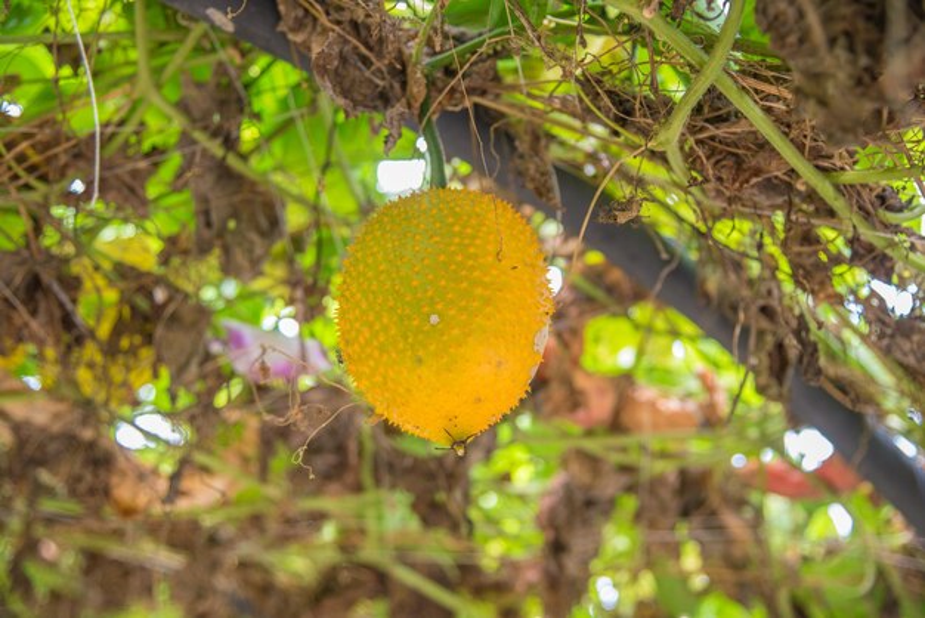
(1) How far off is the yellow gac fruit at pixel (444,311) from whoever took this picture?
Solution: 75.7 centimetres
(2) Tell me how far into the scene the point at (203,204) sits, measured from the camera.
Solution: 113.3 centimetres
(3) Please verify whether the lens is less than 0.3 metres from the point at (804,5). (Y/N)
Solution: N
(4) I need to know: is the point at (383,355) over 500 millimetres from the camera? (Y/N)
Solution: Y
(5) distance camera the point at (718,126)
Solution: 85.6 centimetres
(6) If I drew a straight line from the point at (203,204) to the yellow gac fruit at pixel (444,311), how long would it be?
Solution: 42.4 centimetres
